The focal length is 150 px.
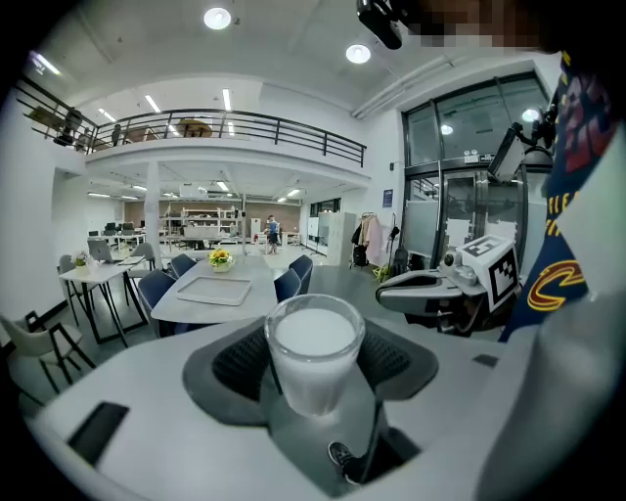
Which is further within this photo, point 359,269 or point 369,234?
point 359,269

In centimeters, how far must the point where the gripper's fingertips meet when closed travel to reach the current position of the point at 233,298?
75.7

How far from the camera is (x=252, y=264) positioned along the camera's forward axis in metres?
1.33

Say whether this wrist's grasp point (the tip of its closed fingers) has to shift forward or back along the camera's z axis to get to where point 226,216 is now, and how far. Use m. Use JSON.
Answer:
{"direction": "forward", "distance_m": 3.127}

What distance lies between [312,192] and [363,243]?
3532 mm

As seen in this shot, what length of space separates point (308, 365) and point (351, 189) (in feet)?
17.37

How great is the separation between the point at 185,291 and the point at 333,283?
2803 millimetres

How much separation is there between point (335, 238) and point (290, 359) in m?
4.93

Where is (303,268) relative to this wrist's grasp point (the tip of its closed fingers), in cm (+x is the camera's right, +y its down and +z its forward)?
(-8.9, 13.8, 123.3)

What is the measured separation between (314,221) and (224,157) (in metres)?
4.57

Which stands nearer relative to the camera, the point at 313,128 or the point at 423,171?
the point at 423,171

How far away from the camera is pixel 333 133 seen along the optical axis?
350.5 cm

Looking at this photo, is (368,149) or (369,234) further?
(368,149)

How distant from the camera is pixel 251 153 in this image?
2.71 metres

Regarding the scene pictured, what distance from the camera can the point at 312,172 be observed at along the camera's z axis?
131.63 inches

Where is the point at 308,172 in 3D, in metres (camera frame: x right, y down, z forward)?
(-0.095, -1.813, 3.339)

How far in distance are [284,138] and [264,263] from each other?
10.866ft

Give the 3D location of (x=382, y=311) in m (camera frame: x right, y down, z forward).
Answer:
(1.067, 0.971, 2.020)

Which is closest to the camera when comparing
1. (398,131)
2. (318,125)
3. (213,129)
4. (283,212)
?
(213,129)

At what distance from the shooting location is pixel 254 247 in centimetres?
602.0

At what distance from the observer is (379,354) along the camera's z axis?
0.08 m

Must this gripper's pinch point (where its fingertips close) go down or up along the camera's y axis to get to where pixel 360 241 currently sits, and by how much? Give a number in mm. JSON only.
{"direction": "up", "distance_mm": 223}

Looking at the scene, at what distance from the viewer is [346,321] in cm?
10.1

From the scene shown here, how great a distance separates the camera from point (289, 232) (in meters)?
7.19

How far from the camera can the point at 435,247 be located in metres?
2.62

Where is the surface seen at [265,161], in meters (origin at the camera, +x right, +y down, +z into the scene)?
(-1.019, -1.867, 2.873)

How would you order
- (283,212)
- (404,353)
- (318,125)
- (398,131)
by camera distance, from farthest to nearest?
(283,212), (318,125), (398,131), (404,353)
